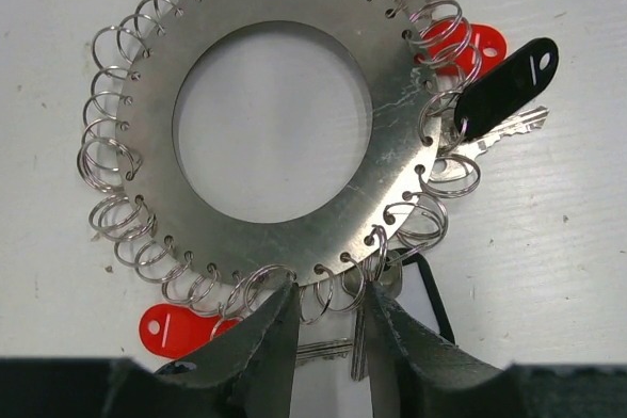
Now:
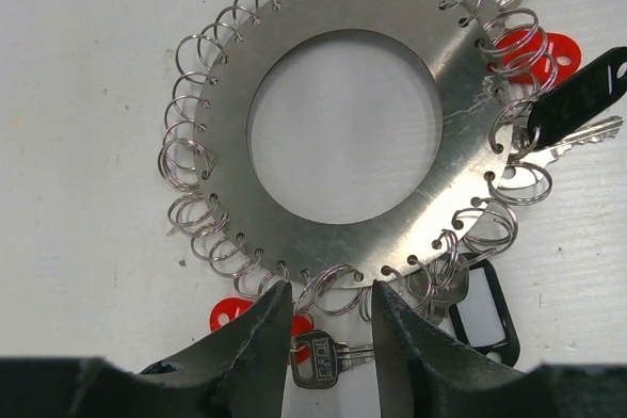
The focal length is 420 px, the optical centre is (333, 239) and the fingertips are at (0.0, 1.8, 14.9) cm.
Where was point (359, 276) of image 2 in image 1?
[292, 276]
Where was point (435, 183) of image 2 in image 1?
[366, 178]
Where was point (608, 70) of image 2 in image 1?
[531, 62]
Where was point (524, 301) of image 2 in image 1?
[458, 294]
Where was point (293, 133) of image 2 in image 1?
[221, 130]
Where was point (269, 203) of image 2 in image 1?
[197, 203]
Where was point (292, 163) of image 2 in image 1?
[221, 161]
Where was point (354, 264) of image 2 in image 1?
[286, 264]
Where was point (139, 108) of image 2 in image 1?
[57, 105]
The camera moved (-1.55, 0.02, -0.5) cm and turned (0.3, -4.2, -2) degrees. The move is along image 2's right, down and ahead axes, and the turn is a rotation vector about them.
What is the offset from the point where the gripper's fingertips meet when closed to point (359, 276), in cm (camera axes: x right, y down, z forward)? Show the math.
In image 1: (292, 276)
Lens distortion: small
Without the rotation = (292, 276) rotated by (-0.3, 4.2, 2) degrees = (322, 277)
Disparity in x = 322 - 359 = -37 px
Pixels from centre = 322 - 333 = -11 px
Depth = (focal length * move right - pixels from centre * move ahead) / disparity = (420 * (-1.55) - (-11) * (-0.5)) / (-37) = (-651 - 5.5) / (-37) = -656.5 / (-37) = 17.7 cm
Right of the camera = (x - centre x) * depth / focal length = (359 - 333) * 17.7 / 420 = 1.1 cm
Down from the camera = (y - centre y) * depth / focal length = (276 - 239) * 17.7 / 420 = 1.6 cm
From the fingertips = (right, down, depth) - fingertips = (1.1, 1.6, 17.7) - (0.0, 1.8, 14.9) = (1.1, -0.2, 2.8) cm
Between the fingers? no
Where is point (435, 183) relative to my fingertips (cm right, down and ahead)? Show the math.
In image 1: (366, 178)
Lens distortion: small
Without the rotation = (366, 178) rotated by (-0.3, 4.2, 2) degrees = (399, 181)
Disparity in x = 399 - 435 = -36 px
Pixels from centre = 399 - 333 = 66 px
Depth = (focal length * move right - pixels from centre * move ahead) / disparity = (420 * (-1.55) - 66 * (-0.5)) / (-36) = (-651 - (-33)) / (-36) = -618 / (-36) = 17.2 cm
Right of the camera = (x - centre x) * depth / focal length = (435 - 333) * 17.2 / 420 = 4.2 cm
Down from the camera = (y - centre y) * depth / focal length = (183 - 239) * 17.2 / 420 = -2.3 cm
From the fingertips = (right, down, depth) - fingertips = (4.2, -2.3, 17.2) - (0.0, 1.8, 14.9) = (4.2, -4.1, 2.3) cm
Between the fingers? no
